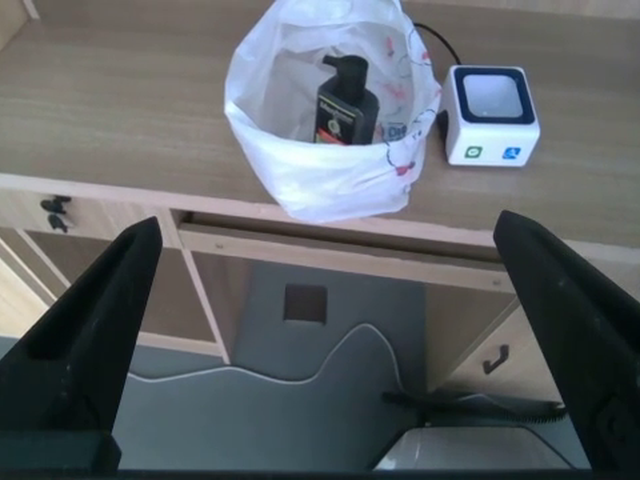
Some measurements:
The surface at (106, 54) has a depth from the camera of 0.64 metres.
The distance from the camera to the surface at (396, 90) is 0.59 metres.
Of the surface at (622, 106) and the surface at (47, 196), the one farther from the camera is the surface at (622, 106).
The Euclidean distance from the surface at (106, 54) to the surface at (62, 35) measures 0.09 metres.
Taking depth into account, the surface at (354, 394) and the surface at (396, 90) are 0.75 metres apart.
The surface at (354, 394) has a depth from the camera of 1.08 metres.
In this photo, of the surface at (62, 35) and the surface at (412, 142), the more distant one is the surface at (62, 35).
